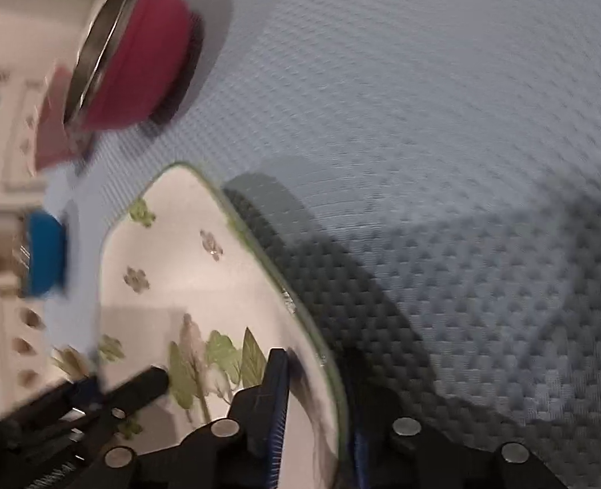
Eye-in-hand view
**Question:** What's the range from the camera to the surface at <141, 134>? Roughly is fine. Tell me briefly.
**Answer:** Around 218 millimetres.

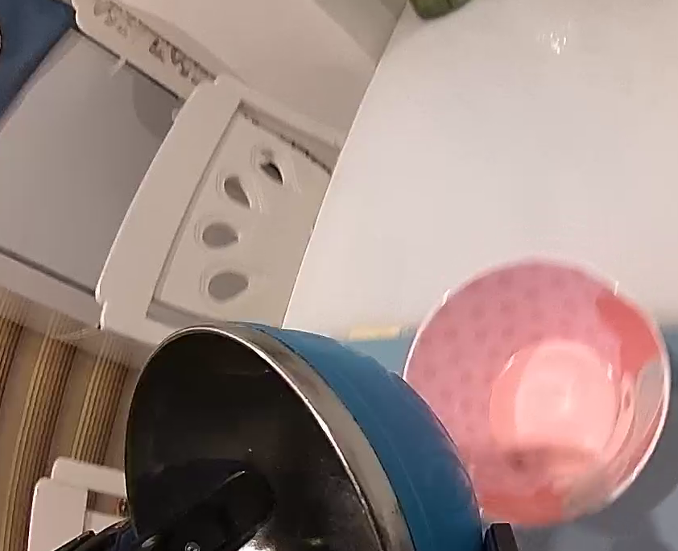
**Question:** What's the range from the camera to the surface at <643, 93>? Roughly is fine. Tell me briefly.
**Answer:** Around 325 millimetres.

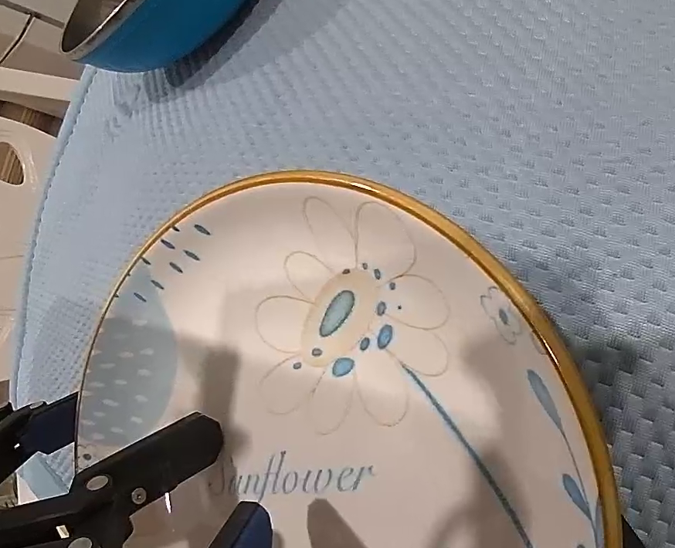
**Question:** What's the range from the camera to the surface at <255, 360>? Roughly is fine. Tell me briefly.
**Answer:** Around 135 millimetres.

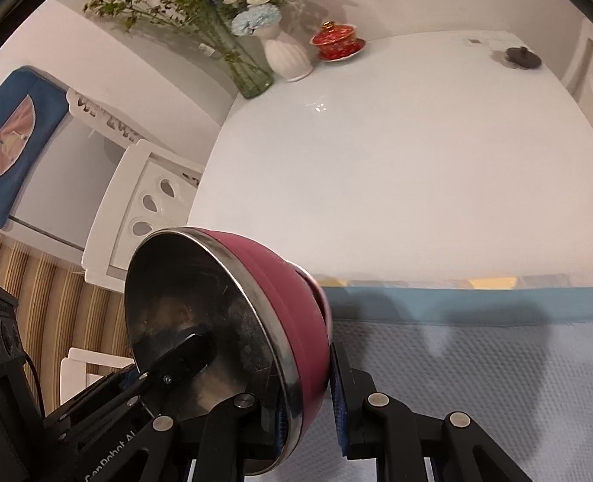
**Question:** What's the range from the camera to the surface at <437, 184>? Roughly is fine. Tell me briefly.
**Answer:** Around 273 millimetres.

